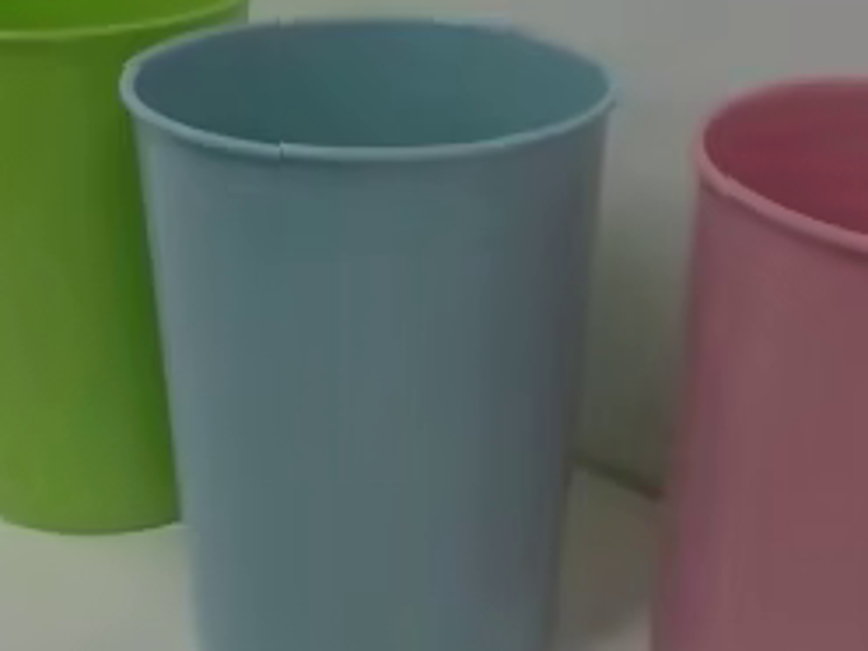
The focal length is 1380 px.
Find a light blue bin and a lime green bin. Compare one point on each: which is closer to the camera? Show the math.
Light blue bin: at (369, 309), depth ≈ 42.2 cm
Lime green bin: at (8, 138), depth ≈ 51.9 cm
Compare the depths: 42.2 < 51.9
Closer to the camera: light blue bin
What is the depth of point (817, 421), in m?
0.380
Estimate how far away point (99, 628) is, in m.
0.566
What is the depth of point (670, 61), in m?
0.563
